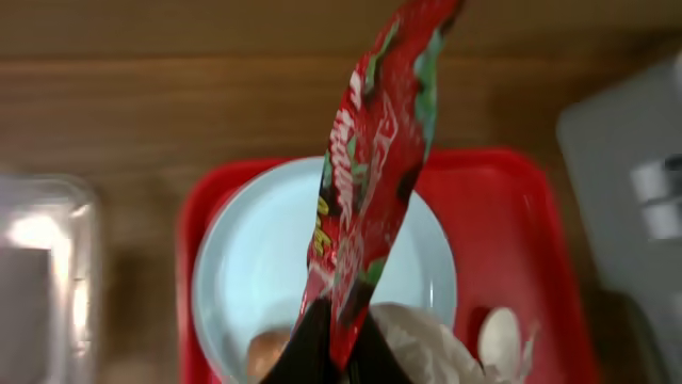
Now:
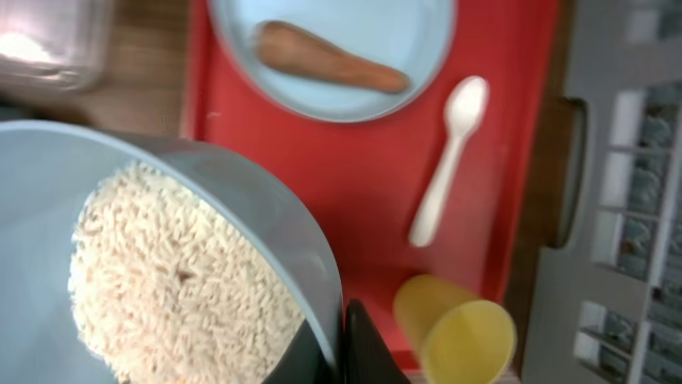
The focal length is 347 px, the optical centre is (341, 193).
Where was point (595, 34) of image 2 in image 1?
[611, 224]
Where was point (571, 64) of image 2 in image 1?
[598, 252]
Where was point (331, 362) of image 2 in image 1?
on the gripper
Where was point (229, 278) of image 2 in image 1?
out of view
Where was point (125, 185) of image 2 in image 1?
out of view
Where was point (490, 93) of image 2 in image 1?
[521, 313]
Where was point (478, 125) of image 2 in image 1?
[520, 354]
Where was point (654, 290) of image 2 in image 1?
out of view
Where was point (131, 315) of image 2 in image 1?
out of view
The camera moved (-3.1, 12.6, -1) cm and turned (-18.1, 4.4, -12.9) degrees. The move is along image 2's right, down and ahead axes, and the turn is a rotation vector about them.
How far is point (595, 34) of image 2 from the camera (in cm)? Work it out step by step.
In image 1: (611, 224)
Lens distortion: small
Without the rotation = (611, 224) rotated by (18.1, -4.4, 12.9) degrees = (569, 169)
Parallax in y = 169 - 34 = 135 px
Pixels from centre = 169 - 193 = -24 px
Depth = (focal length * move down - pixels from centre * move ahead) / parallax = (347 * 12.6 - (-24) * (-1)) / 135 = (4372.2 - 24) / 135 = 4348.2 / 135 = 32.2 cm
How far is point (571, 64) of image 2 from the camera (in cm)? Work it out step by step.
In image 1: (598, 252)
Lens distortion: small
Without the rotation = (598, 252) rotated by (18.1, -4.4, 12.9) degrees = (547, 191)
Parallax in y = 191 - 64 = 127 px
Pixels from centre = 191 - 193 = -2 px
Depth = (focal length * move down - pixels from centre * move ahead) / parallax = (347 * 12.6 - (-2) * (-1)) / 127 = (4372.2 - 2) / 127 = 4370.2 / 127 = 34.4 cm
